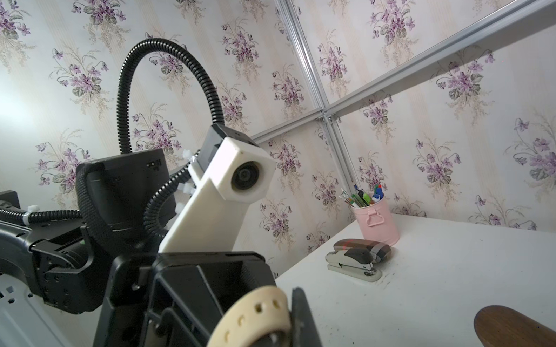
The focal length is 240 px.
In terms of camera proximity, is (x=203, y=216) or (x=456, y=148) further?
(x=456, y=148)

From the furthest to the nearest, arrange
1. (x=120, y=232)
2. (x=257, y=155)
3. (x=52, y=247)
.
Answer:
(x=52, y=247)
(x=120, y=232)
(x=257, y=155)

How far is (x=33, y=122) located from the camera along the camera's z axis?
570mm

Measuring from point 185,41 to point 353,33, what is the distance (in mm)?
494

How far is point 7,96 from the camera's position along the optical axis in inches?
21.79

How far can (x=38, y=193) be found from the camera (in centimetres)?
57.3

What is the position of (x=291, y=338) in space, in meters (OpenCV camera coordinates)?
(0.004, 0.047, 0.073)

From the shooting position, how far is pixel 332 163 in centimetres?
89.4

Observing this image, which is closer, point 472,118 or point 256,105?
point 472,118

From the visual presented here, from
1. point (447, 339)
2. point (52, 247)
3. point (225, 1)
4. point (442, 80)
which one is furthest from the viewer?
point (225, 1)

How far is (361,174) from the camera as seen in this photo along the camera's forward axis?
33.90 inches

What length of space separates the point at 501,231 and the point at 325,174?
0.50 metres

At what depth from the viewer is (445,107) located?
54.6cm

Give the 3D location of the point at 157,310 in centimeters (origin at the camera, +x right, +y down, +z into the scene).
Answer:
(-5.8, 6.2, 11.7)

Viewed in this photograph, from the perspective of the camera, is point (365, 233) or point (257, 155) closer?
point (257, 155)

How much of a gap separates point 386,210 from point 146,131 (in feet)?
2.22

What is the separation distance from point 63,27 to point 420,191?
103.1cm

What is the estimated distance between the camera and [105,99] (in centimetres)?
62.6

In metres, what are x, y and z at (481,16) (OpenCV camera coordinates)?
(0.389, -0.279, 0.434)

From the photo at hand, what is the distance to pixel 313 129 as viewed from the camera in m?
0.87

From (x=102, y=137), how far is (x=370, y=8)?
0.77 metres

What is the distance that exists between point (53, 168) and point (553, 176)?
3.509 ft

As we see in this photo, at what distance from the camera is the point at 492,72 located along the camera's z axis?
45.1 cm
